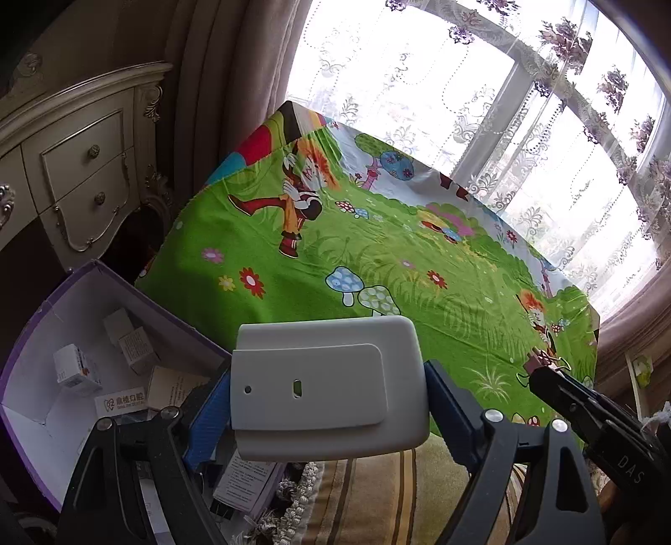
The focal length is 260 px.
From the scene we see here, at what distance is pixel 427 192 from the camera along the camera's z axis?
59.8cm

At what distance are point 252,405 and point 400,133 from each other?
752 millimetres

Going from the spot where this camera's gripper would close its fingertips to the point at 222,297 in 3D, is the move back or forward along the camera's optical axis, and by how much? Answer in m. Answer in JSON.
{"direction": "forward", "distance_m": 0.098}

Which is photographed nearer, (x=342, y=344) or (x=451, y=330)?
(x=342, y=344)

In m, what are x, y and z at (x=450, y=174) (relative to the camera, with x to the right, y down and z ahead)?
(0.362, -0.348, 0.665)

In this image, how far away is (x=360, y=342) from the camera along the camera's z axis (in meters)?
0.106

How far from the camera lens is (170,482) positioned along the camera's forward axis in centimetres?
4.1

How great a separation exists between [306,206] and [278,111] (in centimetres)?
16.7

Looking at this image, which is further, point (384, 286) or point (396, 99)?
point (396, 99)

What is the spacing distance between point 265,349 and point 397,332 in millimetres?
56

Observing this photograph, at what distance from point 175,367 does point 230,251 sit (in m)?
0.157

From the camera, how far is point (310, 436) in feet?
0.288

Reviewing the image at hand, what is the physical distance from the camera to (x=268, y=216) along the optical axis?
327 millimetres

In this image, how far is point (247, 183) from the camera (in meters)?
0.309

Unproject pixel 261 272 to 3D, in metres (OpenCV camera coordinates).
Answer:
(-0.076, -0.019, 0.279)

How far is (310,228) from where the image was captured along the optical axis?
1.203ft

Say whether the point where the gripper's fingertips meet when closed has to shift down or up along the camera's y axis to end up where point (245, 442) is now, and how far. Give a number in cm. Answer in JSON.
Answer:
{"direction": "down", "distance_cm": 2.6}

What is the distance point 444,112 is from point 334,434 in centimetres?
75.7

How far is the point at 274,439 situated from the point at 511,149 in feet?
2.728

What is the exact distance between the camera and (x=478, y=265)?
1.599 ft

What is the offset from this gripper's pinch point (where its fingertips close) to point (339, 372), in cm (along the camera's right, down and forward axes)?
(0.3, -0.3, -3.3)

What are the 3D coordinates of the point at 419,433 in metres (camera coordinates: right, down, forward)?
(0.035, 0.058, 0.088)

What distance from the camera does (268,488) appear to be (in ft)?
0.609

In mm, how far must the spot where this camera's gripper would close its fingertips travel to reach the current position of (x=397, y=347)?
39

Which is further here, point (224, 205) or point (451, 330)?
point (451, 330)

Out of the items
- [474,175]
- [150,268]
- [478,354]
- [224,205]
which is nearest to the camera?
[150,268]

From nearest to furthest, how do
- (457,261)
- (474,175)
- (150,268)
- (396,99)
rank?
(150,268) → (457,261) → (396,99) → (474,175)
